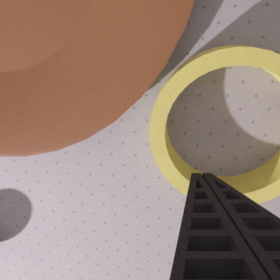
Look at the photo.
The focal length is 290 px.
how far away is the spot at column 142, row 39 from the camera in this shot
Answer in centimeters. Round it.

16

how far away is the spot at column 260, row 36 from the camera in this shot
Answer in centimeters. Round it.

16

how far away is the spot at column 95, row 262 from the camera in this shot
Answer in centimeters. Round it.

24

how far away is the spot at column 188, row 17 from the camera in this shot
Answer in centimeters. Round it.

15

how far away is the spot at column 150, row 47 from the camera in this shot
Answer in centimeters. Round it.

16

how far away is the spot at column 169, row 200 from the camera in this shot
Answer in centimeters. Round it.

21

